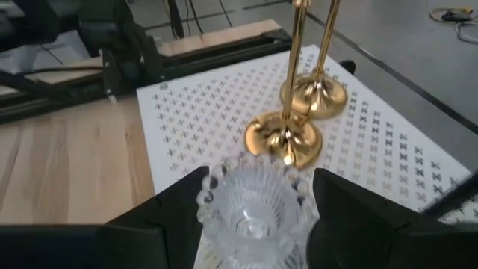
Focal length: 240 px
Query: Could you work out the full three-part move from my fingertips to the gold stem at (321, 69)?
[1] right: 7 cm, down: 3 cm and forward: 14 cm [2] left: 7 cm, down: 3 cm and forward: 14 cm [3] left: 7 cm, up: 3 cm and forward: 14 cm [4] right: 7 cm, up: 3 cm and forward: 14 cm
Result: [4] right: 7 cm, up: 3 cm and forward: 14 cm
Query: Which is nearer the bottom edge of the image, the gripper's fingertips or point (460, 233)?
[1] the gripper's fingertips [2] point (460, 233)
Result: [2] point (460, 233)
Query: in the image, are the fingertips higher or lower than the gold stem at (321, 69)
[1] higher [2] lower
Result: [2] lower
